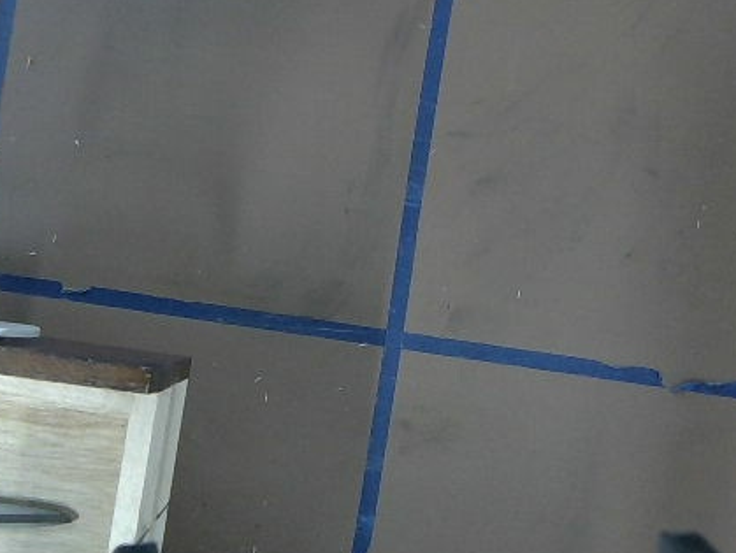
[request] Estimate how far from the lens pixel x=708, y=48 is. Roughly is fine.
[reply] Around 46 cm.
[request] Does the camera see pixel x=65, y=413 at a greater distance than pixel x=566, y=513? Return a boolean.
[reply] False
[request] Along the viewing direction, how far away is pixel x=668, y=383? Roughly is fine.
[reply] Around 47 cm.
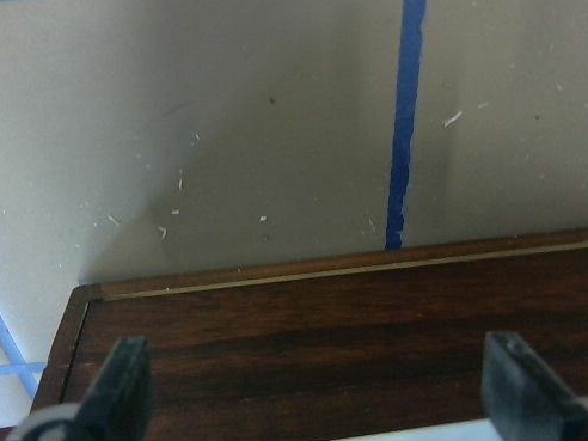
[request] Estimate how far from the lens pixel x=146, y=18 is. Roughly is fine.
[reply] Around 23 cm.
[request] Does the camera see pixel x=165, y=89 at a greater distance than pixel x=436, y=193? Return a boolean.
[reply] False
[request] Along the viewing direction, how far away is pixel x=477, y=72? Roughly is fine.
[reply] Around 25 cm.
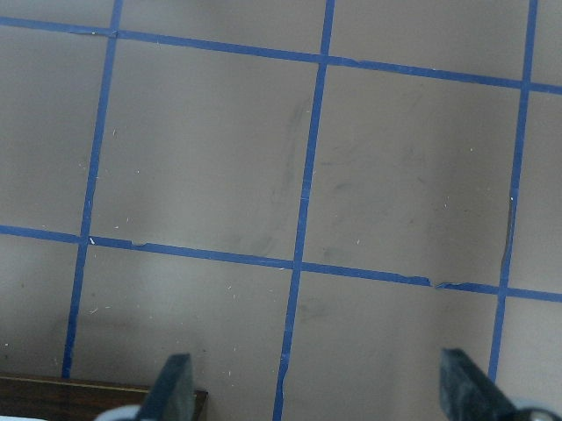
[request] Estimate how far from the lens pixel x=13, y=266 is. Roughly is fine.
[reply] Around 46 cm.
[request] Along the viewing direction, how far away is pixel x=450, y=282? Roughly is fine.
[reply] Around 46 cm.
